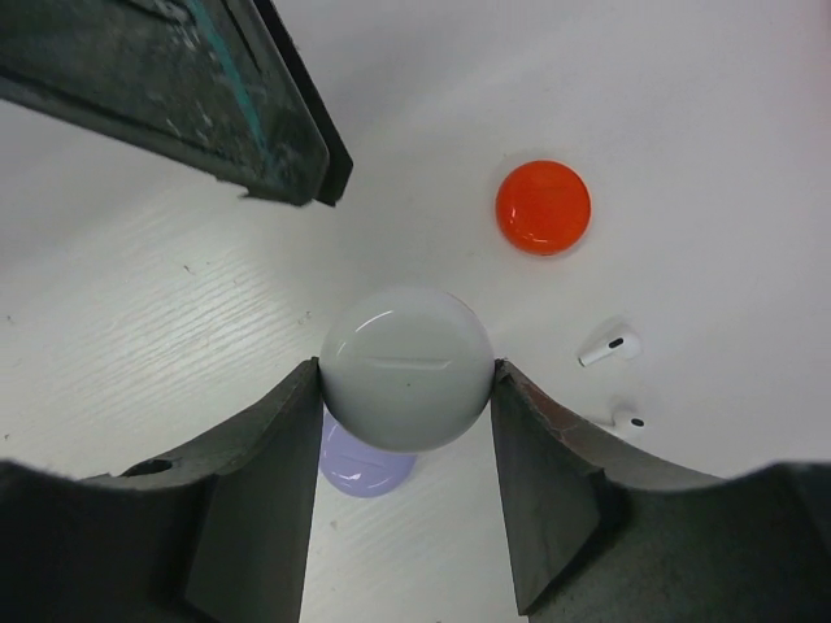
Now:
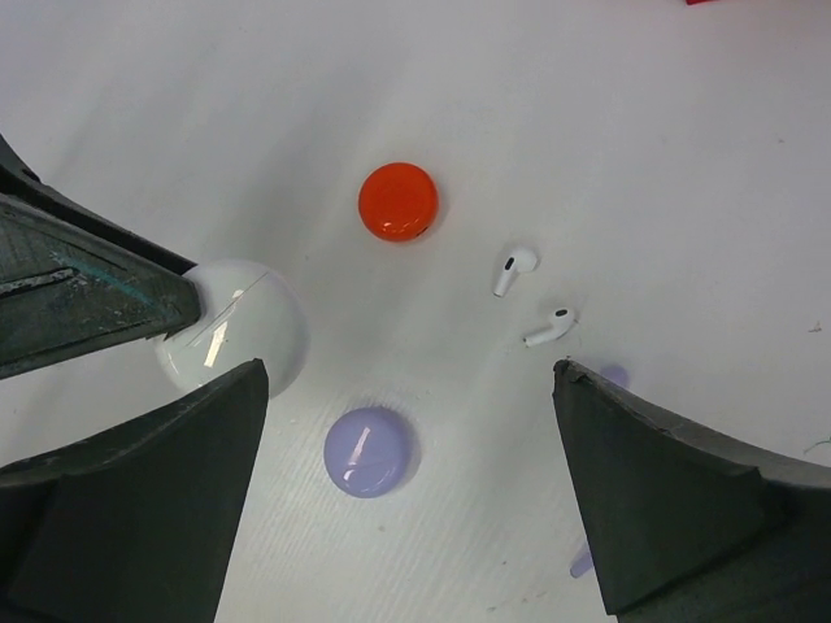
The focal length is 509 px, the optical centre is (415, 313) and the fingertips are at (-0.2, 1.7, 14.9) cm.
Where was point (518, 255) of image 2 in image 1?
[628, 340]
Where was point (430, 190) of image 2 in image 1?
[582, 221]
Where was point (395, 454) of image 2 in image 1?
[398, 467]
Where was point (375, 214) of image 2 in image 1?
[512, 203]
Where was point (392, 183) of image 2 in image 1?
[550, 188]
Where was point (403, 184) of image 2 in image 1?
[559, 197]
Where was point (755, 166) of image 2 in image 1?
out of view
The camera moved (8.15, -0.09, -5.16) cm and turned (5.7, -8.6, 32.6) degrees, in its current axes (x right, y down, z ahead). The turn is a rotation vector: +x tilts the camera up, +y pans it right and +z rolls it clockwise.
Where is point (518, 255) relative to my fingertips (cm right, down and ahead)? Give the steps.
Same point in image 1: (628, 340)
Lens distortion: small
Without the rotation = (628, 340) rotated by (-5.7, 8.6, -32.6) degrees = (713, 242)
Shift in x = 713 - 518 = 195 px
Pixels from centre = 713 - 415 = 298 px
Depth = (focal length * move right - pixels from centre * move ahead) / shift = (509 * 8.15 - 298 * (-5.16)) / 195 = (4148.35 - (-1537.68)) / 195 = 5686.03 / 195 = 29.2 cm
Right of the camera = (x - centre x) * depth / focal length = (518 - 415) * 29.2 / 509 = 5.9 cm
Down from the camera = (y - centre y) * depth / focal length = (255 - 313) * 29.2 / 509 = -3.3 cm
Offset = (right, down, depth) - fingertips = (5.9, -3.3, 29.2) - (-0.2, 1.7, 14.9) = (6.1, -5.0, 14.3) cm
Between the fingers? no
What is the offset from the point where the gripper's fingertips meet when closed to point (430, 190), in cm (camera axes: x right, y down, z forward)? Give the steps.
Same point in image 1: (582, 221)
Lens distortion: small
Without the rotation = (582, 221) rotated by (-5.7, 8.6, -32.6) degrees = (596, 168)
Shift in x = 596 - 430 = 166 px
Pixels from centre = 596 - 415 = 181 px
Depth = (focal length * move right - pixels from centre * move ahead) / shift = (509 * 8.15 - 181 * (-5.16)) / 166 = (4148.35 - (-933.96)) / 166 = 5082.31 / 166 = 30.6 cm
Right of the camera = (x - centre x) * depth / focal length = (430 - 415) * 30.6 / 509 = 0.9 cm
Down from the camera = (y - centre y) * depth / focal length = (190 - 313) * 30.6 / 509 = -7.4 cm
Offset = (right, down, depth) - fingertips = (0.9, -7.4, 30.6) - (-0.2, 1.7, 14.9) = (1.1, -9.1, 15.7) cm
Between the fingers? no
